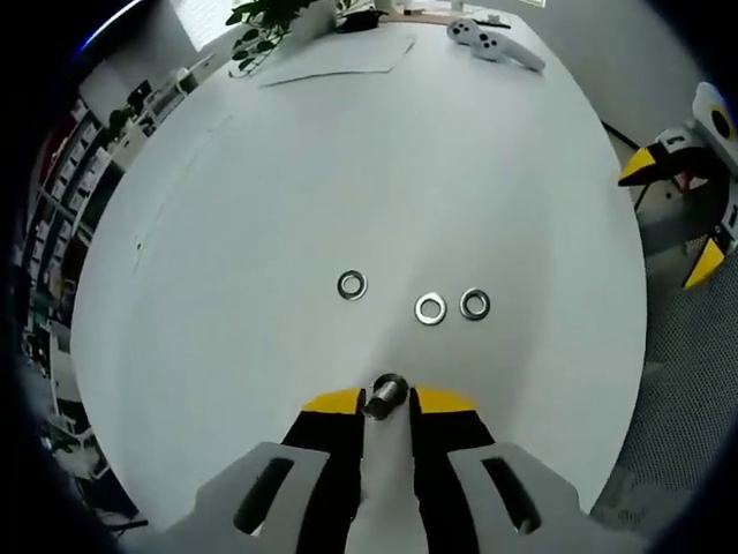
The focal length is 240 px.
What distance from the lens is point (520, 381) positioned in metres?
0.12

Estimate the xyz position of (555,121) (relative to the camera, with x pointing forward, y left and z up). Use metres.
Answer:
(0.189, -0.206, 0.191)

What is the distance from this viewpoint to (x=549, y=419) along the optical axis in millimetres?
112

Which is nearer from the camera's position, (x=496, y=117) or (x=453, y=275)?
(x=453, y=275)

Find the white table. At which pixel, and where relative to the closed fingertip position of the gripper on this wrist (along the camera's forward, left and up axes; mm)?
(288,185), offset (68, 81, 136)

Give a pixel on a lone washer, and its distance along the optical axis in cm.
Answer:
(352, 284), 15.7 cm

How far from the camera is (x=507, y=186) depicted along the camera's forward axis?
16.6cm

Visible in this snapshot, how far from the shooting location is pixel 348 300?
154 mm

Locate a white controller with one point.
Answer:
(494,42)

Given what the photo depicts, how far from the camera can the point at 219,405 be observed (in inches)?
5.52

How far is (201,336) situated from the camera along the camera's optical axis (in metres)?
0.16

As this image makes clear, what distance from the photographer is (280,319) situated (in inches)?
6.13

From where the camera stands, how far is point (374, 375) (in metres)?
0.14

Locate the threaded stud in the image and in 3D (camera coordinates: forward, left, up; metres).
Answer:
[384, 395], at (0.121, -0.001, -0.061)

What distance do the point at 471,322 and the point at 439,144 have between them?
0.500 feet

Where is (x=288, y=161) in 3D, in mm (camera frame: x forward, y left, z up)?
(204, 92, 117)

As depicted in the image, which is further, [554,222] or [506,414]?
[554,222]

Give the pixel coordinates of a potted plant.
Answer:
[268, 21]

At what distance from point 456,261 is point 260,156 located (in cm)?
22.8

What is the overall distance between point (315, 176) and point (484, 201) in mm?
141

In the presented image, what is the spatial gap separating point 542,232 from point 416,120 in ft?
0.52

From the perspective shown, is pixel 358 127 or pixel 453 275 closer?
pixel 453 275
